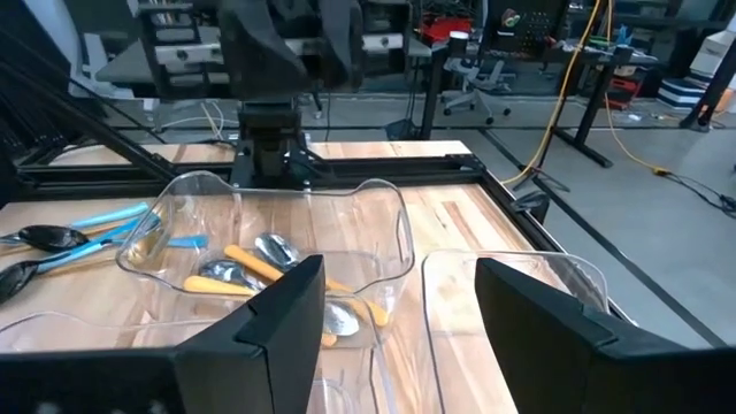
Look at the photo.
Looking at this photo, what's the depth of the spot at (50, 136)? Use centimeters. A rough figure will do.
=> ~223 cm.
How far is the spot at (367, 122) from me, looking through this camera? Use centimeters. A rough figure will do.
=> ~301 cm.
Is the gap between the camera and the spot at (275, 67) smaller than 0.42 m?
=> Yep.
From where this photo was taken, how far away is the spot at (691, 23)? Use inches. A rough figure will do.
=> ~156 in.
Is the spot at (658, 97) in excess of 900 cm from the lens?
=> Nope.
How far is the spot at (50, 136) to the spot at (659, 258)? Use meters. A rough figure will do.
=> ~3.54 m.
